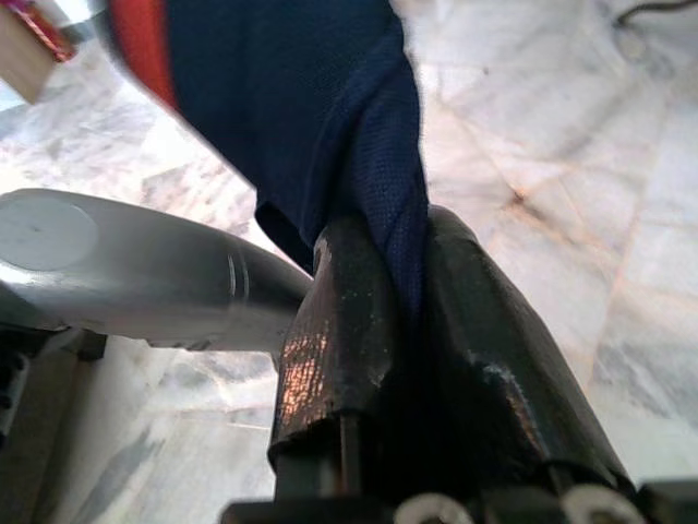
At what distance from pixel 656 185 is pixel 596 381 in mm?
409

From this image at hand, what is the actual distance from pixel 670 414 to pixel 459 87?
834 millimetres

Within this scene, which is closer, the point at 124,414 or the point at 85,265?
the point at 85,265

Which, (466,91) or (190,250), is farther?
(466,91)

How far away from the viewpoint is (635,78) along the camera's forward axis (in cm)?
96.0

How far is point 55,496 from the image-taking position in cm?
86.5

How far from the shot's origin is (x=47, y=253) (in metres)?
0.23

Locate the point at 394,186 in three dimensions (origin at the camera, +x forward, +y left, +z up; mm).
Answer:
(71, -7, 12)

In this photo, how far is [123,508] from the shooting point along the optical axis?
2.670 ft

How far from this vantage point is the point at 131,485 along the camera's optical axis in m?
0.83

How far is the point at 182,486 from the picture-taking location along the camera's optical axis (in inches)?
31.50

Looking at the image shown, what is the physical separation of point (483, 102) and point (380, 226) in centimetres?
110.7

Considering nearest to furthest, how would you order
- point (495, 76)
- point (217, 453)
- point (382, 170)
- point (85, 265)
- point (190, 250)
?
point (382, 170)
point (85, 265)
point (190, 250)
point (217, 453)
point (495, 76)

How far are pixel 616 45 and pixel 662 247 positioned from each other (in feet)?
1.78

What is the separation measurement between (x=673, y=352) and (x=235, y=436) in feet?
2.48

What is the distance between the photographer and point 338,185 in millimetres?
84

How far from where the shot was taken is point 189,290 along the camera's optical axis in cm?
28.8

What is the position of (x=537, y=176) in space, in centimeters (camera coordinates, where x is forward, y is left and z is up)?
(91.6, -38.6, 17.0)

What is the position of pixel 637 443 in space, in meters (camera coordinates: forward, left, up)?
(0.638, -0.415, -0.271)

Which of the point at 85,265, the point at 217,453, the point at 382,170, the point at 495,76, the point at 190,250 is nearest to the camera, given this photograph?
the point at 382,170

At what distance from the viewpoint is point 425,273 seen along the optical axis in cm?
6.6

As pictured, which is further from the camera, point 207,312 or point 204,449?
point 204,449

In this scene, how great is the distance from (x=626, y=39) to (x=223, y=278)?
3.770ft
